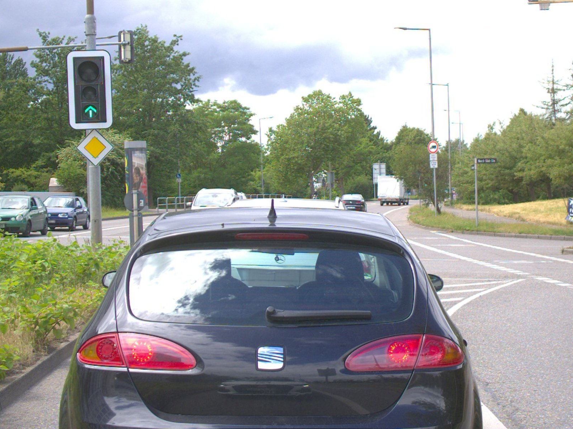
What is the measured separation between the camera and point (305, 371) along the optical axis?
4.52 m

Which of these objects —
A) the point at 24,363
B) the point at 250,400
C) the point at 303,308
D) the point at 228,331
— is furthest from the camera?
the point at 24,363

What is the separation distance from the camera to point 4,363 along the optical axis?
8931 mm

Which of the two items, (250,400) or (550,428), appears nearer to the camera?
(250,400)

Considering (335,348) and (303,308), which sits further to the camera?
(303,308)

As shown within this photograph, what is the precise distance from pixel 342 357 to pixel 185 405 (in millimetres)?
613

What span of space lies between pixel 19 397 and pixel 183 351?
4537mm

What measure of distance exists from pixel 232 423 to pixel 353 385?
0.47 metres

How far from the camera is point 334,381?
4.59 metres

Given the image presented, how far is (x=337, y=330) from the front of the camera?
4.70m

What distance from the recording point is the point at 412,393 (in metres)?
4.60

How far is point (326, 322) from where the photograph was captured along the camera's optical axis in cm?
517

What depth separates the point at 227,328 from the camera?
16.6ft

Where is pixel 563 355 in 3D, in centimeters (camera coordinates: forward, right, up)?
(1192, 269, -136)

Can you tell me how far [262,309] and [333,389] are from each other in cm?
76

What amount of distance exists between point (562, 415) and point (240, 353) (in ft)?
15.4

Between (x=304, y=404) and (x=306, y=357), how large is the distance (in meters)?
0.17

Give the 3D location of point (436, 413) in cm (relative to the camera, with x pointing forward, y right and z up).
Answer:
(455, 56, -73)

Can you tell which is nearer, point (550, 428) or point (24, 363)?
point (550, 428)

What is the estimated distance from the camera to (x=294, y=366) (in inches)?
176

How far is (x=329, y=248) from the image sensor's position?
483 centimetres

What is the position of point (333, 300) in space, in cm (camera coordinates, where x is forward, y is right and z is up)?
(535, 20, -37)

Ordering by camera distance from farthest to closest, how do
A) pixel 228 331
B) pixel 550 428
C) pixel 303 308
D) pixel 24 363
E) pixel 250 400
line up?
pixel 24 363 > pixel 550 428 > pixel 303 308 > pixel 228 331 > pixel 250 400
